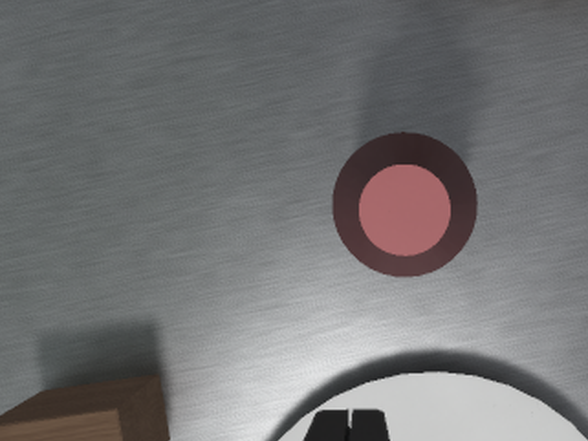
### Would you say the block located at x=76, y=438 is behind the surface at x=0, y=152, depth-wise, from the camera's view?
no

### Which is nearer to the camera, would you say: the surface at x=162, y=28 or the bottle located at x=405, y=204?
bottle located at x=405, y=204

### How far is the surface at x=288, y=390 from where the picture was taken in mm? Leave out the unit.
356

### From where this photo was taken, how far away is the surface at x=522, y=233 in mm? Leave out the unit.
330

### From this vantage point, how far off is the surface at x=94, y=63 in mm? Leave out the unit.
361

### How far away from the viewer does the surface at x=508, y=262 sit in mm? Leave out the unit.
332

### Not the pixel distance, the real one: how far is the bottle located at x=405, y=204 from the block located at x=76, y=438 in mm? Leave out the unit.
195

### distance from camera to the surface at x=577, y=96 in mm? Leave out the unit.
321

